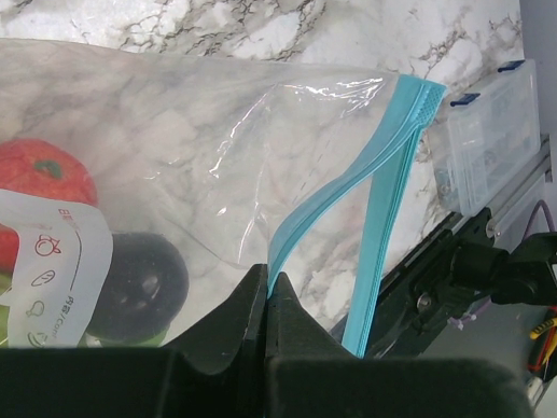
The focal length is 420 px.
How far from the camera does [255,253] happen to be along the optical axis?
1.234 feet

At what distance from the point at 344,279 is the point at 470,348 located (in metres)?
0.341

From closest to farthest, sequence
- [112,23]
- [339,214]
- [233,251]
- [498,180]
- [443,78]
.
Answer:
1. [112,23]
2. [233,251]
3. [339,214]
4. [443,78]
5. [498,180]

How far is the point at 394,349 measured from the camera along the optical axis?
52.6 cm

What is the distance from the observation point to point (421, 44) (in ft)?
1.570

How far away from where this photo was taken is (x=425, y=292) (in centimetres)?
53.8

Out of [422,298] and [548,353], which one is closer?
[422,298]

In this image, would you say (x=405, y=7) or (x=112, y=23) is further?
(x=405, y=7)

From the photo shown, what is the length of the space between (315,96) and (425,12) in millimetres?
189

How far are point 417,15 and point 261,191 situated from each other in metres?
0.274

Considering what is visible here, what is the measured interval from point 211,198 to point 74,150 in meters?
0.108

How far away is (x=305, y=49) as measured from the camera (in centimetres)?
37.9

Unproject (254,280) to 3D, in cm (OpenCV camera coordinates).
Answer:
(-0.7, 2.2, 12.6)

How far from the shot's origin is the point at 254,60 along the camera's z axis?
349 millimetres

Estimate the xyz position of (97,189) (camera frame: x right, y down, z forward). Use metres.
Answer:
(-0.122, -0.013, 0.286)

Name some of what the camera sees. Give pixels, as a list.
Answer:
- teal-blue zipper (310, 218)
- dark ball (142, 282)
- red toy fruit (29, 185)

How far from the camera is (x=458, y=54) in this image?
527mm

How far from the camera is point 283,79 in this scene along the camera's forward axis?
14.58 inches
